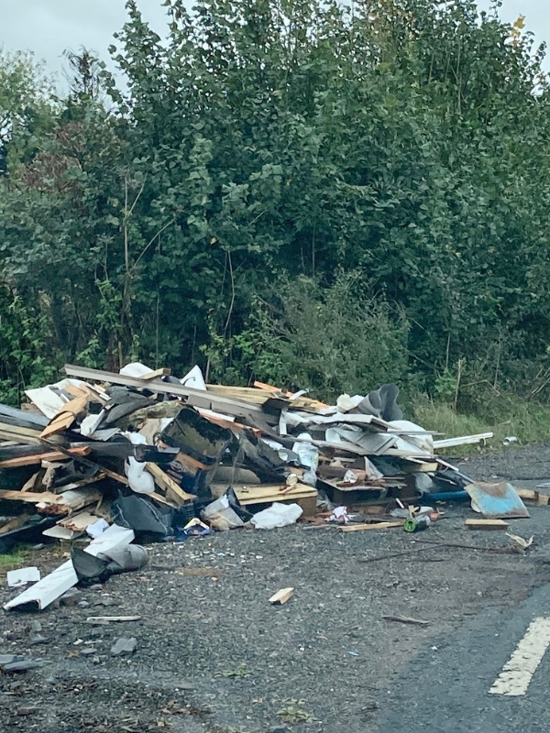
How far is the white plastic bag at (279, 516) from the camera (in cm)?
875.8
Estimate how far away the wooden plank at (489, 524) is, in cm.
844.5
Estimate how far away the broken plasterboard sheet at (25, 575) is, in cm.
722.3
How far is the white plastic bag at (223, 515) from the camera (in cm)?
872.7
